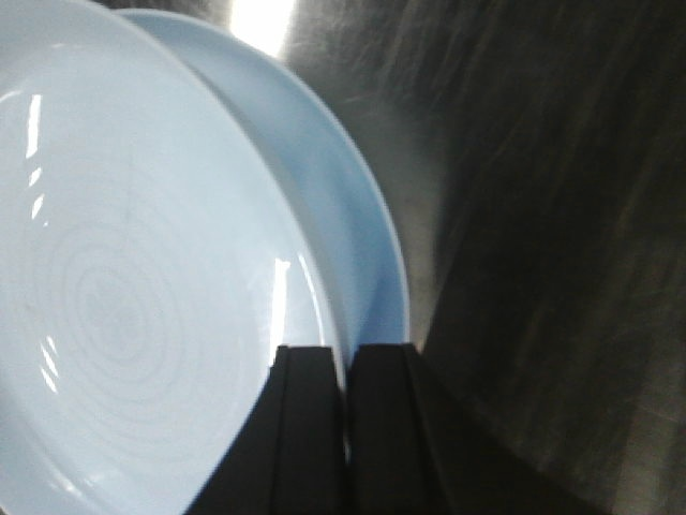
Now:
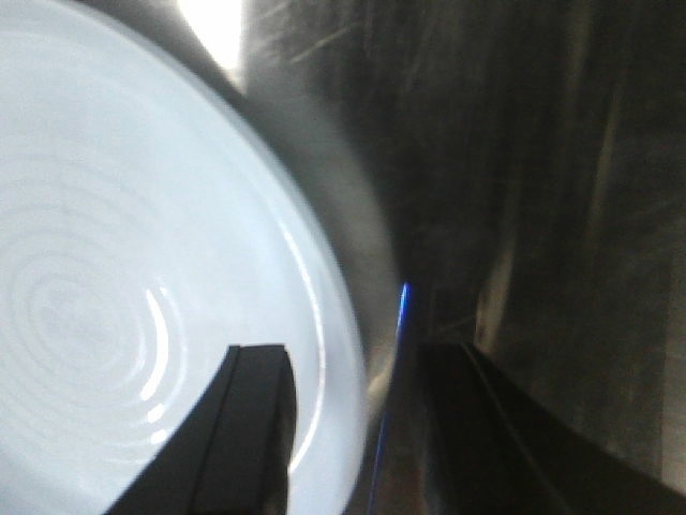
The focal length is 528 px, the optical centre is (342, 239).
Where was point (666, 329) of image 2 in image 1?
[641, 384]
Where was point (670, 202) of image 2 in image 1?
[662, 290]
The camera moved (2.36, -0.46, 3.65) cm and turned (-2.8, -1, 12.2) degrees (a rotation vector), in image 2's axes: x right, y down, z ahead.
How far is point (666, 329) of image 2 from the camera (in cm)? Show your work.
Same point in image 1: (641, 384)
Lens distortion: small
Without the rotation = (641, 384) rotated by (2.8, 1, -12.2) degrees = (672, 291)
Parallax in y = 291 - 329 = -38 px
Pixels from centre = 291 - 239 = 52 px
Depth = (focal length * move down - pixels from centre * move ahead) / parallax = (528 * (-0.46) - 52 * 3.65) / (-38) = (-242.88 - 189.8) / (-38) = -432.68 / (-38) = 11.4 cm
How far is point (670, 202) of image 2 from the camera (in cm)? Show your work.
Same point in image 1: (662, 290)
Lens distortion: small
Without the rotation = (662, 290) rotated by (2.8, 1, -12.2) degrees = (675, 194)
Parallax in y = 194 - 202 = -8 px, too small to triangulate
Depth by eye ≈ 10.4 cm
